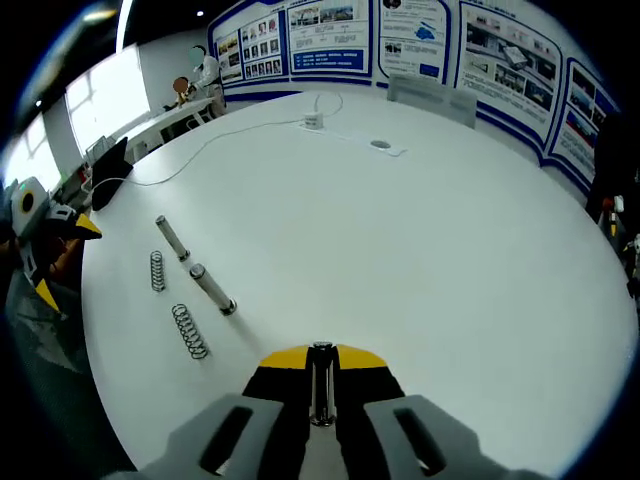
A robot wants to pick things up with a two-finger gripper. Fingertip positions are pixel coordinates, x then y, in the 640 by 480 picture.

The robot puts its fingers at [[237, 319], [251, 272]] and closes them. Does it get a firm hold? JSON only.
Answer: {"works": false, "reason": "misses"}

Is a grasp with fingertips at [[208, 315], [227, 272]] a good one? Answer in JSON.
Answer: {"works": true}

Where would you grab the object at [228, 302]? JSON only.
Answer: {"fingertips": [[198, 306], [229, 277]]}

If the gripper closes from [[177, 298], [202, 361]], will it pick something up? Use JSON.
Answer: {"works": true}

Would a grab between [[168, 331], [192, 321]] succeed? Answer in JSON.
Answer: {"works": true}

